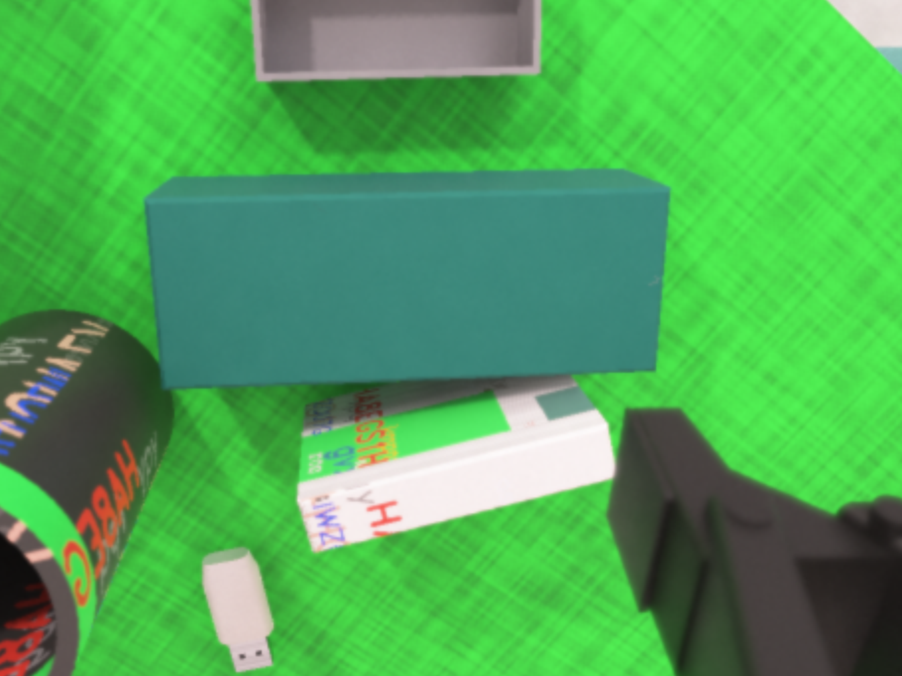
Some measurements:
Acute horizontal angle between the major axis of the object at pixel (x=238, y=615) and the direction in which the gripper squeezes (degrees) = 79
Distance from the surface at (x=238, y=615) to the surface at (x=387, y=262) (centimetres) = 12.9
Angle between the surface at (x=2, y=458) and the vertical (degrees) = 0
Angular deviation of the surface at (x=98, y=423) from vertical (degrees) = 0
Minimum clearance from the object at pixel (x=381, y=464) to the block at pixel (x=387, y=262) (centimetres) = 0.4
